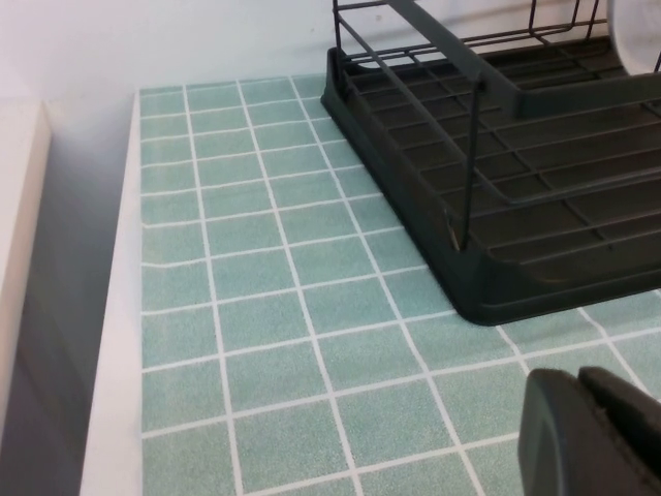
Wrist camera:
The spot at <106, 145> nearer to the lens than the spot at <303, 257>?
nope
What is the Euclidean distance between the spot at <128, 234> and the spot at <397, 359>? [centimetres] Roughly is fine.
19
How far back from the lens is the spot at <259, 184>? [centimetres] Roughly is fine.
45
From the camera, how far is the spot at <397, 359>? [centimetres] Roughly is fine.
32
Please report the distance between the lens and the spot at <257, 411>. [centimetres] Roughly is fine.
29
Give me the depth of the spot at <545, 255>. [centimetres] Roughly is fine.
36
